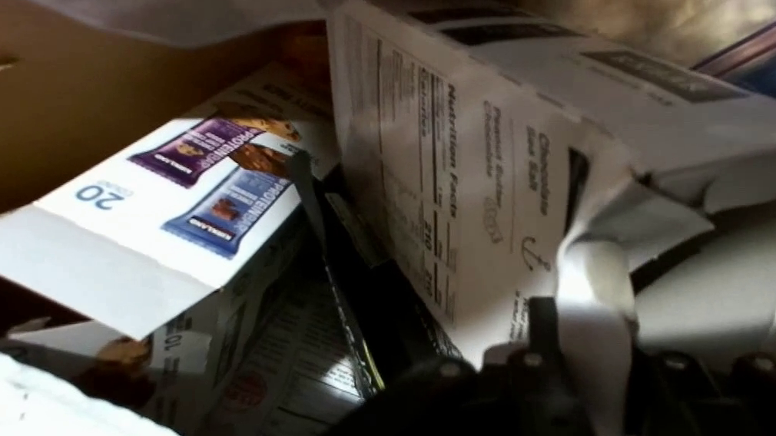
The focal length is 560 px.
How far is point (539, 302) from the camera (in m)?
0.162
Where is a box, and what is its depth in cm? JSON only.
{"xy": [158, 244], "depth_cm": 23.8}
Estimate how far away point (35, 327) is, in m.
0.211
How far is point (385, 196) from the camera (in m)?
0.272
